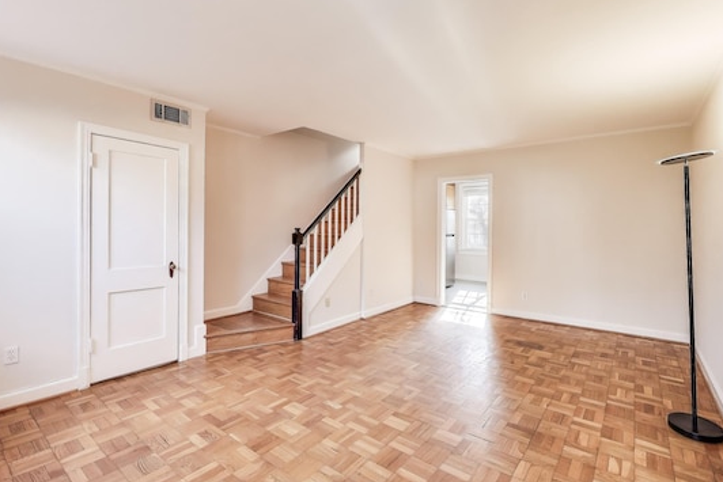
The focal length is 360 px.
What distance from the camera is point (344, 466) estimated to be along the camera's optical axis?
6.34ft

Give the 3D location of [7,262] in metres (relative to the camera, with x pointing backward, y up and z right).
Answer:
(-2.54, -0.14, -2.40)

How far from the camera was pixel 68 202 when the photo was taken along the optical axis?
277 centimetres

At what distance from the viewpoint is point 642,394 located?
8.77 feet

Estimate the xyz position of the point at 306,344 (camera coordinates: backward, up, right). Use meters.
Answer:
(-3.98, -1.13, -0.59)

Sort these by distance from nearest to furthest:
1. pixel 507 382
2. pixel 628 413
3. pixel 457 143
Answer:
pixel 628 413 → pixel 507 382 → pixel 457 143

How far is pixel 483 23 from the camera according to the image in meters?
1.96

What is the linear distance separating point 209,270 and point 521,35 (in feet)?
12.8

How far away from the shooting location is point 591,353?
3.54m

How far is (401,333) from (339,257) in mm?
1217

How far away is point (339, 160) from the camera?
5.78 meters

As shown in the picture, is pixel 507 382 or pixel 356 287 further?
pixel 356 287

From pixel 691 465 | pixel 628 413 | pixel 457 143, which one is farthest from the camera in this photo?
pixel 457 143

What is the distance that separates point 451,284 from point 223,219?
5077mm

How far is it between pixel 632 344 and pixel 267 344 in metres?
4.00

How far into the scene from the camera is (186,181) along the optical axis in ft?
11.1

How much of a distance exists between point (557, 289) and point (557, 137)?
1981mm

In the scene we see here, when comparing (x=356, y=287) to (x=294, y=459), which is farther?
(x=356, y=287)

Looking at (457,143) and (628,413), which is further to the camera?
(457,143)

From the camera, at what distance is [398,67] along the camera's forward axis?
251 cm

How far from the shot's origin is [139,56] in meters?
2.45

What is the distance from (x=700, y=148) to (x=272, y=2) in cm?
395

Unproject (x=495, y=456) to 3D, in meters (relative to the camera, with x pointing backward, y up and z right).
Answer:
(-1.98, -1.20, 0.75)
